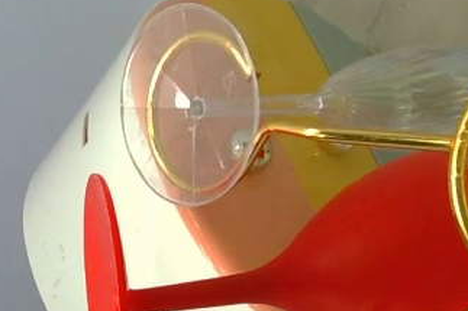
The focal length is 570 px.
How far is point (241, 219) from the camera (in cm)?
26.6
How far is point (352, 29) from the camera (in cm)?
44.3
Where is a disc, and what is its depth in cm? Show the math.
Position in the image: (189, 101)
Edge pixels: (189, 3), (189, 206)
Span in pixels = 206 − 3 = 203 px
Real span ≈ 5.9 cm
Distance from the camera = focal length × real span ÷ span in pixels = 570 × 5.9 ÷ 203 = 16.6 cm
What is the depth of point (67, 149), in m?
0.342
